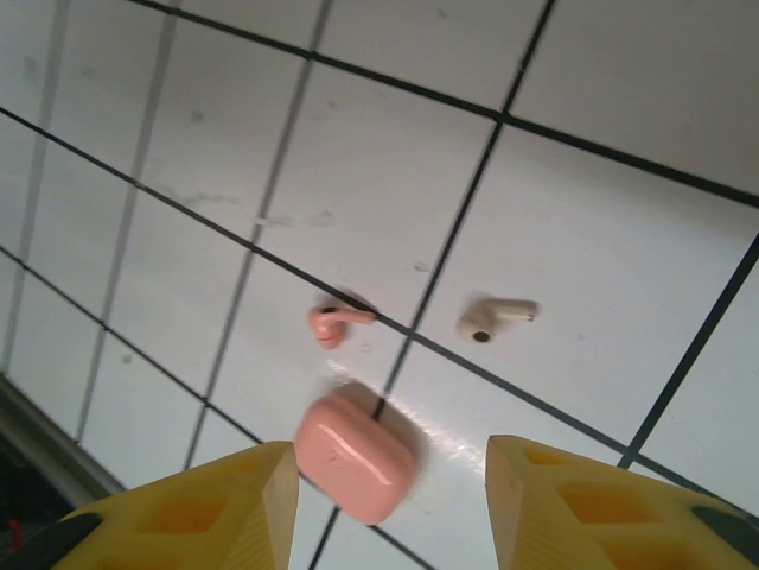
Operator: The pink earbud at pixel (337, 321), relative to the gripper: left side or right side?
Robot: I'm going with left.
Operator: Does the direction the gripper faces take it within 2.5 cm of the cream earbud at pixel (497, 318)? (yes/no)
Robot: No.
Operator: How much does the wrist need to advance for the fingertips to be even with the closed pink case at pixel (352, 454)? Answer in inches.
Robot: 3.5 in ahead.
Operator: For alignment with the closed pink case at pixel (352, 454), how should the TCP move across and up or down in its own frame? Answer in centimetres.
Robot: To center the closed pink case at pixel (352, 454) on the tool axis, the gripper moves 1.4 cm to the left and 8.9 cm down.
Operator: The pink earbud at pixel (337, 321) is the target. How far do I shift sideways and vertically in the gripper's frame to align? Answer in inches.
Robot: Aligning the claw with the pink earbud at pixel (337, 321) in gripper coordinates takes 0.9 in to the left and 1.5 in down.
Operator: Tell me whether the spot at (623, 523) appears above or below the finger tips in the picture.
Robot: The spot at (623, 523) appears below the finger tips in the picture.
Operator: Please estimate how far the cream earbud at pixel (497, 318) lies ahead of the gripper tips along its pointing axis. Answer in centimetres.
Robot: The cream earbud at pixel (497, 318) is 10.3 cm ahead.
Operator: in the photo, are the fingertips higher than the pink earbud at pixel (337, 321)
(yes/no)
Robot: No.
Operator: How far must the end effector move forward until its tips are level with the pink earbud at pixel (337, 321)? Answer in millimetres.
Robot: Approx. 122 mm.
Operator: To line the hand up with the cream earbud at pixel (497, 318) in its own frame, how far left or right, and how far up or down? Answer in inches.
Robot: In the gripper's own frame, pointing the fingers straight at the cream earbud at pixel (497, 318) calls for a shift of 1.9 in to the right and 1.0 in down.
